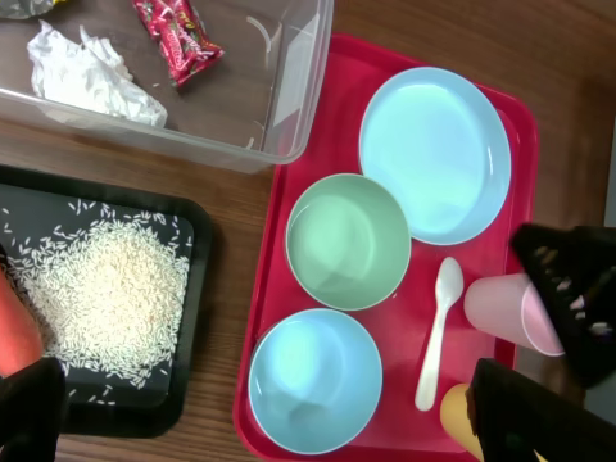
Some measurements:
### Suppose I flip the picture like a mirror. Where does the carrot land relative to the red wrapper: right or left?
right

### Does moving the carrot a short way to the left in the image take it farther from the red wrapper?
yes

